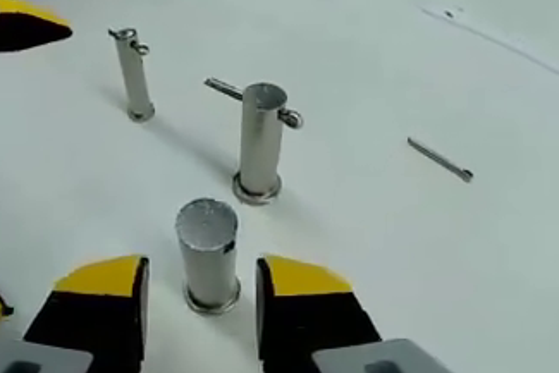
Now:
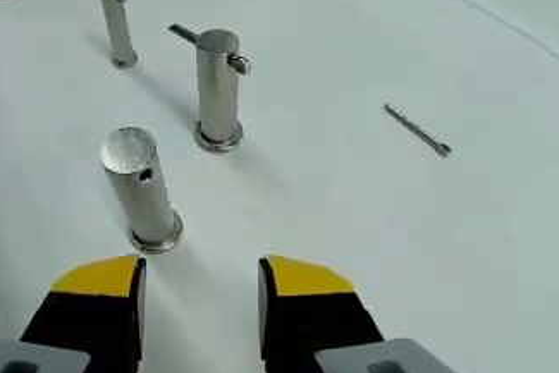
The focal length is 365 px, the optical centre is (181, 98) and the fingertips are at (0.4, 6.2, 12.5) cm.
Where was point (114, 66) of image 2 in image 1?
[130, 119]
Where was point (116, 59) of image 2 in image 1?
[132, 112]
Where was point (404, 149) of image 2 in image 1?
[430, 180]
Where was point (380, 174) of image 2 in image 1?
[413, 207]
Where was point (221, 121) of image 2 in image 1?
[261, 173]
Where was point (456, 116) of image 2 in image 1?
[470, 140]
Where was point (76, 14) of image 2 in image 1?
[85, 65]
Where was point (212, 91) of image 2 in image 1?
[255, 146]
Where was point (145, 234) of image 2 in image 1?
[204, 296]
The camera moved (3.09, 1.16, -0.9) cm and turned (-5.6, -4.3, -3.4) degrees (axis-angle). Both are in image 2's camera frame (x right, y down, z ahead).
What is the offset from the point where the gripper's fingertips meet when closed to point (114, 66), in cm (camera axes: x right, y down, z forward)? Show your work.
Same point in image 1: (130, 119)
Lens distortion: small
Corrected for the turn = (130, 119) rotated by (5.6, 4.3, 3.4) degrees = (158, 81)
Disparity in x = 158 - 114 = 44 px
Pixels from centre = 158 - 181 = -23 px
Depth = (focal length * move right - pixels from centre * move ahead) / disparity = (365 * 3.09 - (-23) * (-0.9)) / 44 = (1127.85 - 20.7) / 44 = 1107.15 / 44 = 25.2 cm
Right of the camera = (x - centre x) * depth / focal length = (114 - 181) * 25.2 / 365 = -4.6 cm
Down from the camera = (y - centre y) * depth / focal length = (66 - 98) * 25.2 / 365 = -2.2 cm
From the fingertips = (right, down, depth) - fingertips = (-4.6, -2.2, 25.2) - (0.4, 6.2, 12.5) = (-5.0, -8.4, 12.7) cm
Would closing now pinch that exact spot? no
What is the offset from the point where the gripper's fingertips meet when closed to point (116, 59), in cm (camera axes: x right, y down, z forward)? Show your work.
Same point in image 1: (132, 112)
Lens distortion: small
Corrected for the turn = (132, 112) rotated by (5.6, 4.3, 3.4) degrees = (160, 74)
Disparity in x = 160 - 116 = 44 px
Pixels from centre = 160 - 181 = -21 px
Depth = (focal length * move right - pixels from centre * move ahead) / disparity = (365 * 3.09 - (-21) * (-0.9)) / 44 = (1127.85 - 18.9) / 44 = 1108.95 / 44 = 25.2 cm
Right of the camera: about -4.6 cm
Down from the camera: about -2.8 cm
From the fingertips = (right, down, depth) - fingertips = (-4.6, -2.8, 25.2) - (0.4, 6.2, 12.5) = (-5.0, -9.0, 12.7) cm
Would closing now pinch that exact spot? no
